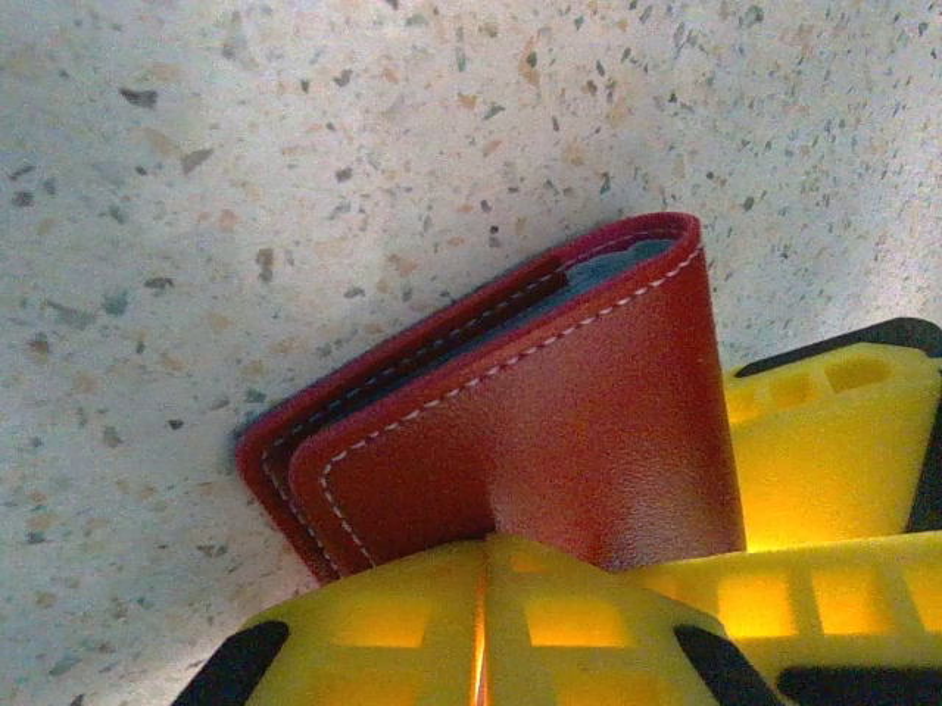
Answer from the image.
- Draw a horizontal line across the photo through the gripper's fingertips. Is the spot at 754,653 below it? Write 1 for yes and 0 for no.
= 1
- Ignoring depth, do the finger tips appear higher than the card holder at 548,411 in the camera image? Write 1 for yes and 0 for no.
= 0
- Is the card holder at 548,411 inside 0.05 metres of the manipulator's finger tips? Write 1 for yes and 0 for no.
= 1
